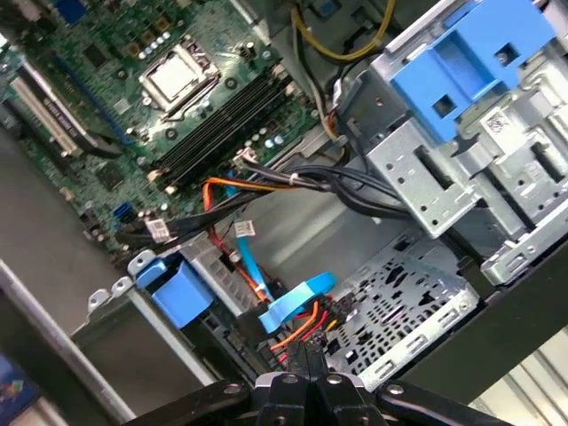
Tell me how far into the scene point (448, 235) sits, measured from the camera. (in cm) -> 21.6 cm.
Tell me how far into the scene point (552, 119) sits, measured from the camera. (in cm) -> 19.2 cm.
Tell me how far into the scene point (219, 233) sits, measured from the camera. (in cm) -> 29.1 cm.
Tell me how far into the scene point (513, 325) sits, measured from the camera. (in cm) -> 18.4 cm.
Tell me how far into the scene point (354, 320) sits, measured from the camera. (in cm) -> 28.4 cm.
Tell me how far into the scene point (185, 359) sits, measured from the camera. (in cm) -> 20.4 cm.
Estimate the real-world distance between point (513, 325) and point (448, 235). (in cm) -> 5.9 cm.
